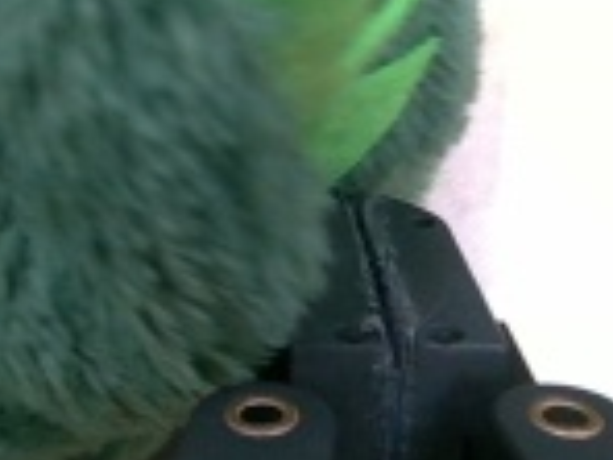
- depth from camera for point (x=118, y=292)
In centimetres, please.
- 7.3 cm, roughly.
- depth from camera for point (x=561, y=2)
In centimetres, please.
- 16.2 cm, roughly.
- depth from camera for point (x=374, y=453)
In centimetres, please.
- 8.1 cm, roughly.
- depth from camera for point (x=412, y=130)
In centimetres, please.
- 10.9 cm, roughly.
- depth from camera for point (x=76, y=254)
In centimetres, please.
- 7.8 cm, roughly.
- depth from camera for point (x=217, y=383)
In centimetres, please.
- 8.0 cm, roughly.
